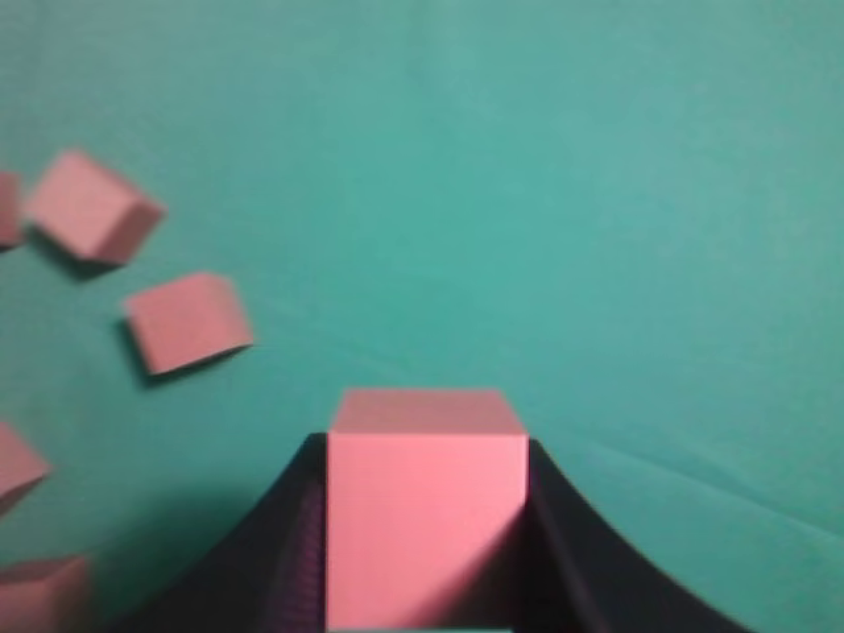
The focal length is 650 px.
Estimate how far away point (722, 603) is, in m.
0.261
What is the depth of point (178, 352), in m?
0.240
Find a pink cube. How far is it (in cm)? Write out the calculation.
Position in the image: (426, 462)
Edges: (327, 508), (520, 510)
Size in the image = sqrt((520 - 327)^2 + (510 - 508)^2) = 193 px
Actual size ≈ 2.9 cm
Distance = focal length * actual size / size in the image = 650 * 2.9 / 193 = 9.8 cm
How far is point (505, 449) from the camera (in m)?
0.096
